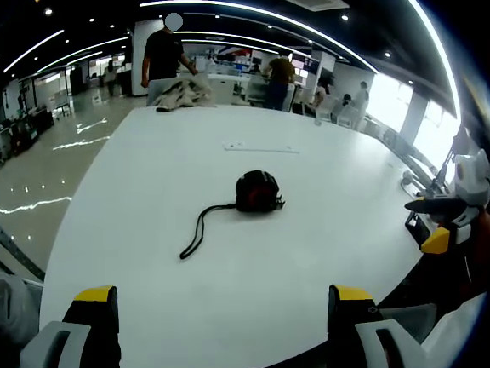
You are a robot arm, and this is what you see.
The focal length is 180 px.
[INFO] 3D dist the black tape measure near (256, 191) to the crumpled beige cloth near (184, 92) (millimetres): 959
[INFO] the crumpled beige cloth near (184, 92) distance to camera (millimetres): 962
